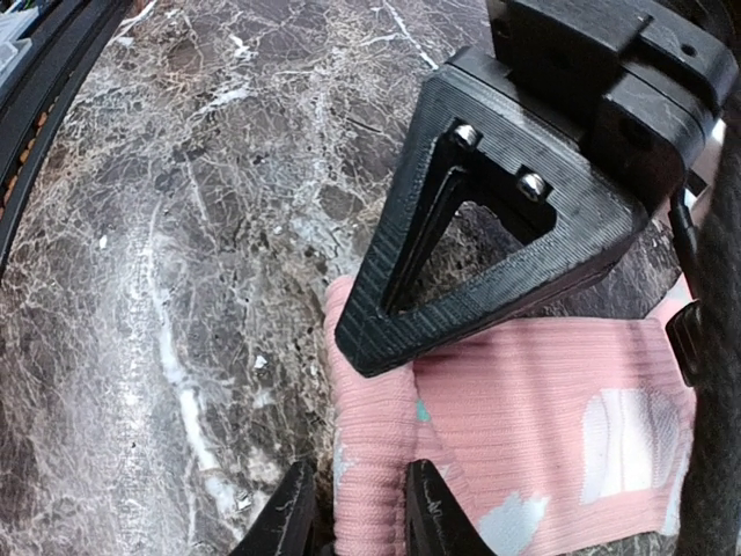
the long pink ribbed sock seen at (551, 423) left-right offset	60 mm right
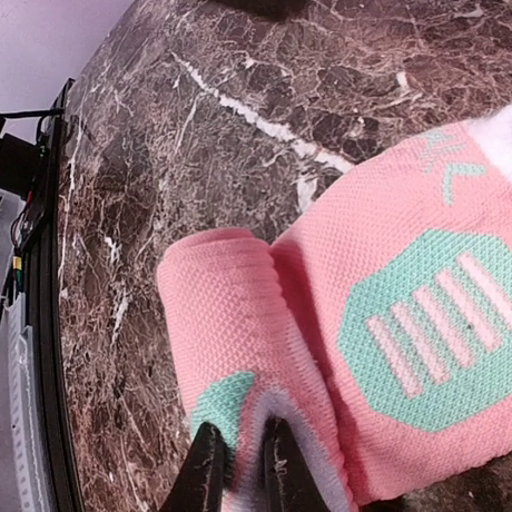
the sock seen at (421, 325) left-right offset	40 mm right
